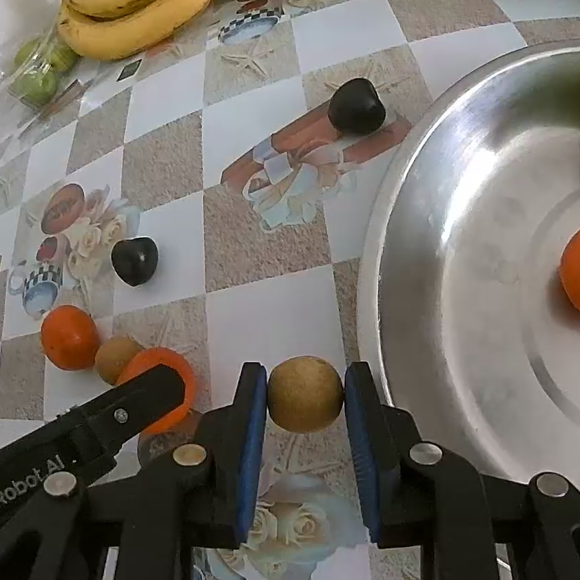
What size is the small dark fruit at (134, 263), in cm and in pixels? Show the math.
Physical size ≈ 2.5 cm
Edges: (134, 237), (134, 285)
Size in pixels = 285 − 237 = 48 px
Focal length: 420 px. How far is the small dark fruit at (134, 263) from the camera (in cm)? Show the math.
Depth = focal length × physical size / size in pixels = 420 × 2.5 / 48 = 21.9 cm
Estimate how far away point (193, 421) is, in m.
0.188
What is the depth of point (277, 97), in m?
0.235
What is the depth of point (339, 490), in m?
0.155
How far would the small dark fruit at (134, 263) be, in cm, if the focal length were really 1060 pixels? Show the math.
Depth = focal length × physical size / size in pixels = 1060 × 2.5 / 48 = 55.2 cm
